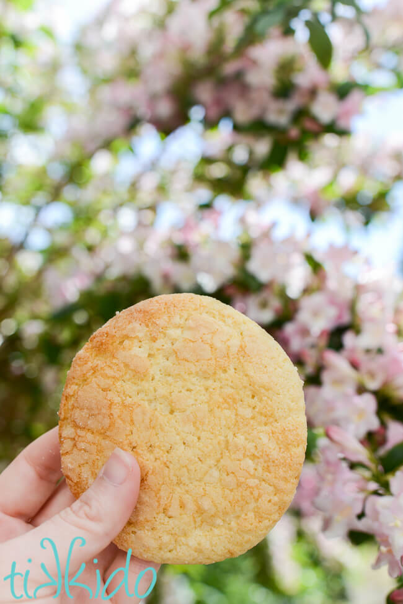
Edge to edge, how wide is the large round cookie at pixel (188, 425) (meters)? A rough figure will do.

~0.11 meters

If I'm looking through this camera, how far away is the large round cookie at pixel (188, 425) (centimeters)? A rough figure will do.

~27 centimeters

